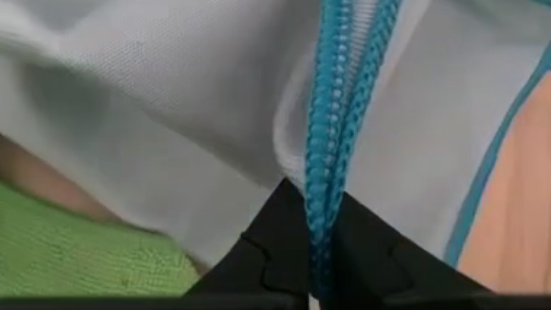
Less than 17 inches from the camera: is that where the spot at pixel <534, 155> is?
yes
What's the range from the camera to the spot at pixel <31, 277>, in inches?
The spot at pixel <31, 277> sits about 6.1 inches away.
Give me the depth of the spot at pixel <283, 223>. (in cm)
It's 8.1 centimeters away.
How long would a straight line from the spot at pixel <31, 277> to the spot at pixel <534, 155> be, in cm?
That's roughly 20.9 centimeters.
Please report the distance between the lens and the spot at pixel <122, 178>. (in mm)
About 164 millimeters from the camera.
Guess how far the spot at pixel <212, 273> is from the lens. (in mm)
I'd say 66 millimeters.
